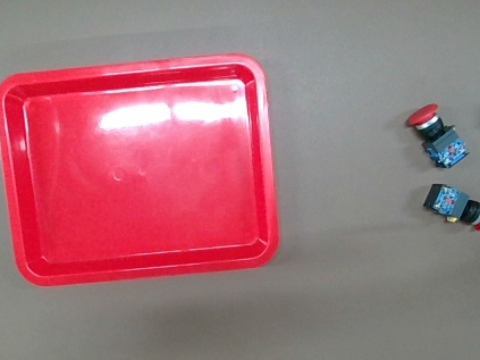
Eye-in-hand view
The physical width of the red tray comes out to 33cm.
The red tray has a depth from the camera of 57cm.
